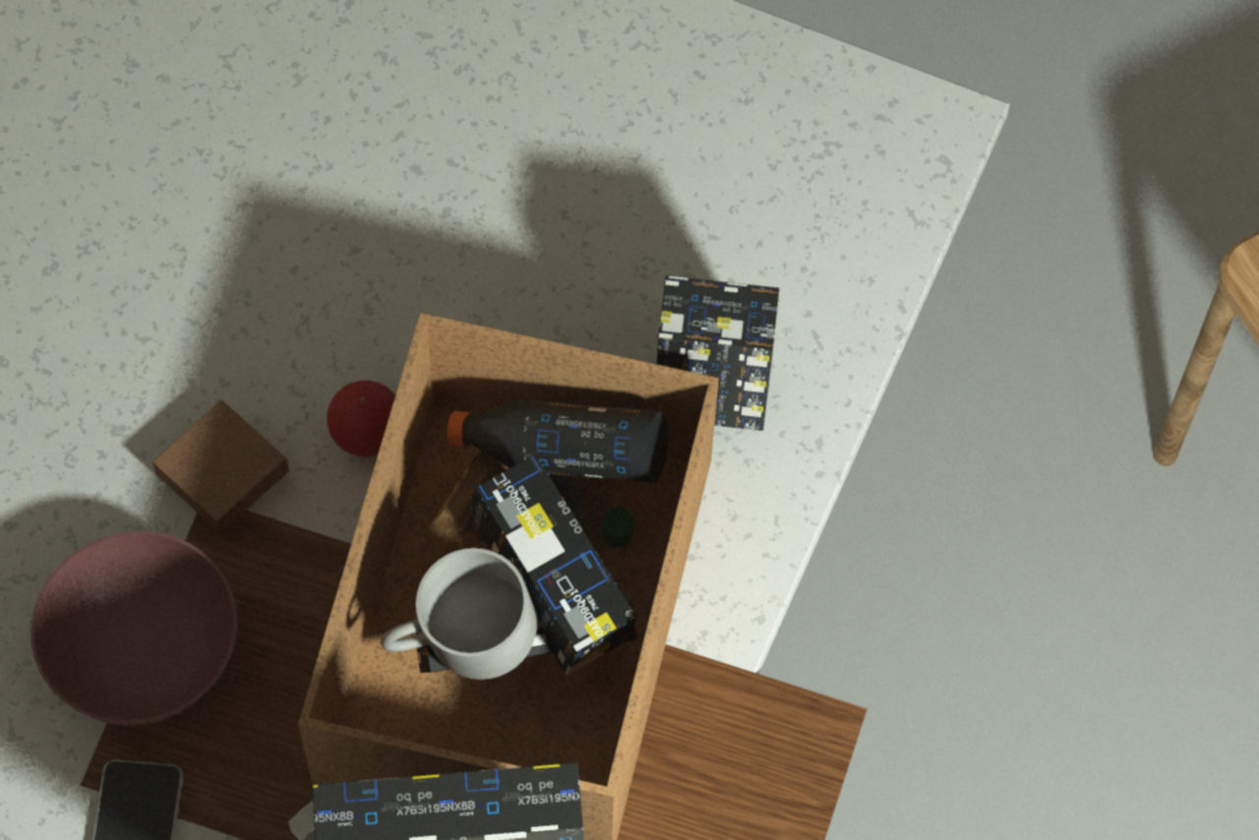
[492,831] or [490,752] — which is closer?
[492,831]

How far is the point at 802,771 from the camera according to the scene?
9.051ft

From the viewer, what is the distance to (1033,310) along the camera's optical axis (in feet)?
12.47

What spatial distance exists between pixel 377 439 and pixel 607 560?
0.748 ft

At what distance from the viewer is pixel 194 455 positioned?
2.84 m

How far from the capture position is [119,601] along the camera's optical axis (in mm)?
2808

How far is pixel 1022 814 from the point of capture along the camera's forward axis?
11.609 ft

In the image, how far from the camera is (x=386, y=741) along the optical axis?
8.486ft

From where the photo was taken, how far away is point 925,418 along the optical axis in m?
3.74

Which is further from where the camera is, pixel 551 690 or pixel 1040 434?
pixel 1040 434

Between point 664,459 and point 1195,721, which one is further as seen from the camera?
point 1195,721

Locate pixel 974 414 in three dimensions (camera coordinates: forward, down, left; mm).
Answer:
(3742, -6, -399)

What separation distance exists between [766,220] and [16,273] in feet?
2.26

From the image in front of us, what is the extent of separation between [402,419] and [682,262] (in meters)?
0.36

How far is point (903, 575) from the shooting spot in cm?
365.6

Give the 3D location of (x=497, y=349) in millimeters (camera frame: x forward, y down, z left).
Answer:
(2762, -60, 113)

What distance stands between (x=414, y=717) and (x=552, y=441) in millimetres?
267
